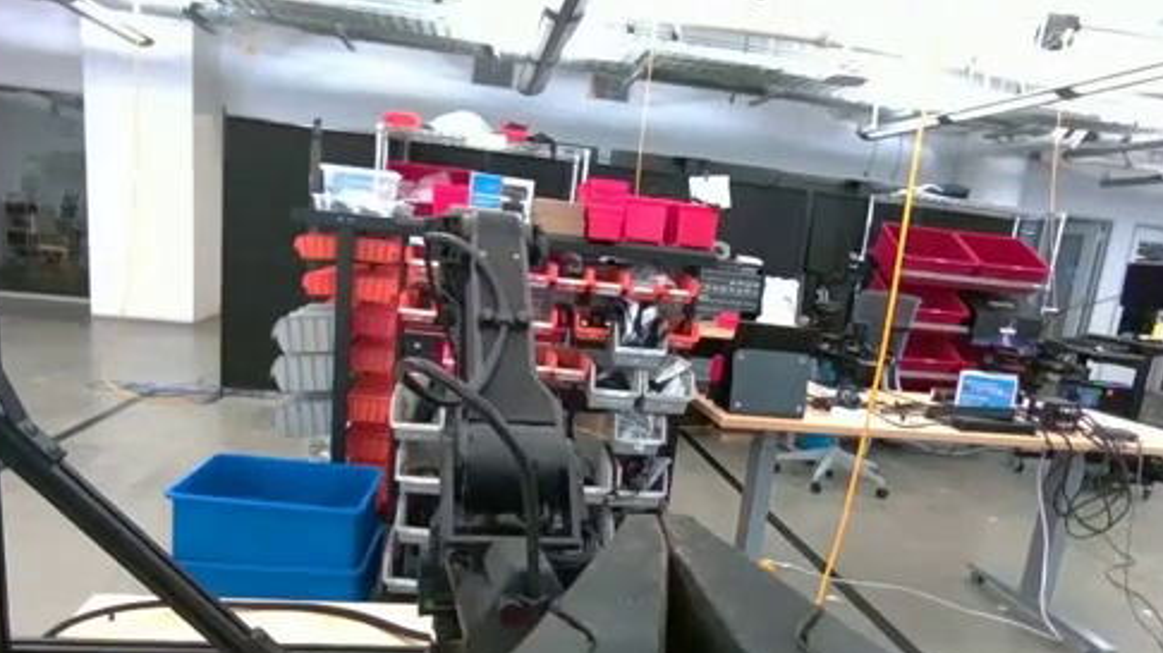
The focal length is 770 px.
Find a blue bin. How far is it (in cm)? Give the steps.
Location: (271, 513)
Endpoints: (172, 506), (378, 518)
Size in the image = √((378 - 172)² + (518 - 506)²) = 206 px
True size ≈ 54.9 cm
Distance from the camera = focal length · true size / size in the image = 770 · 54.9 / 206 = 205.2 cm
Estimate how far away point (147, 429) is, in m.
3.784
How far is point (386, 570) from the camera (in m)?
2.270
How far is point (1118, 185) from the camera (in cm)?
523.7
